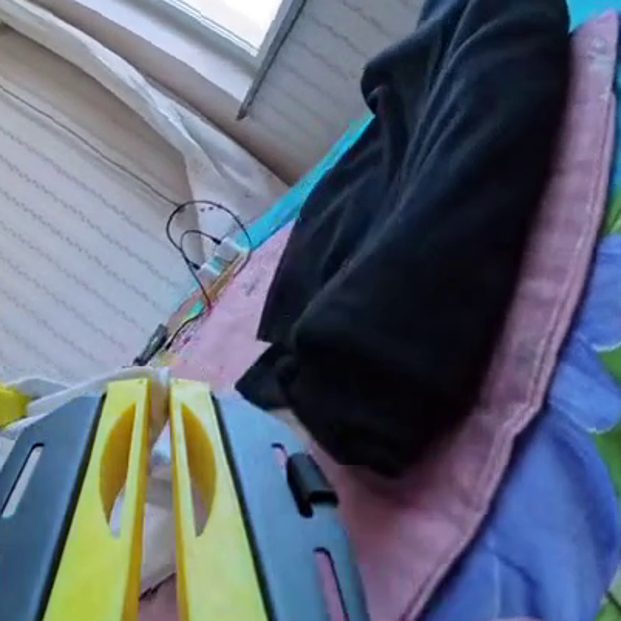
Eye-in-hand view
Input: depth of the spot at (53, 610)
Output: 47 mm
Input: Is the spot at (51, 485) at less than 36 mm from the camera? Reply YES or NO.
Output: NO
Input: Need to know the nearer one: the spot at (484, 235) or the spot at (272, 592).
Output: the spot at (272, 592)
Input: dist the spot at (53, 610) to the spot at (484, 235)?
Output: 185 mm
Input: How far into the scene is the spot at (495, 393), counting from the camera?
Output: 163 mm
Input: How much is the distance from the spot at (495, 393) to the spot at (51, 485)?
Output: 153 mm
